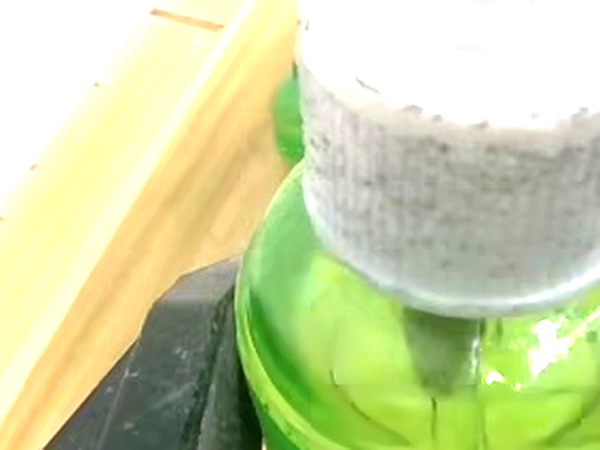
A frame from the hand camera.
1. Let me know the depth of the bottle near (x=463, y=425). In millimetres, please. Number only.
63
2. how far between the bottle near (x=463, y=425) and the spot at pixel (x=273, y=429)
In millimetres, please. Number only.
18
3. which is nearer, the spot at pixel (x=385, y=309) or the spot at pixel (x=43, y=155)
spot at pixel (x=385, y=309)
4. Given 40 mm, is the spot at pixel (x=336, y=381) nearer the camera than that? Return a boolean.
false
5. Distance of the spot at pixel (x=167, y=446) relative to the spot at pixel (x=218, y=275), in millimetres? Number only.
22
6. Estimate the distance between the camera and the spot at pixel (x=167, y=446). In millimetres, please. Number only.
63
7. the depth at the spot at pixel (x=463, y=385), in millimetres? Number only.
62
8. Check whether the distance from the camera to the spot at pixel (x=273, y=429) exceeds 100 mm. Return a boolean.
false
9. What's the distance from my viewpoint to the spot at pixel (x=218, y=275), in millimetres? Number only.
82
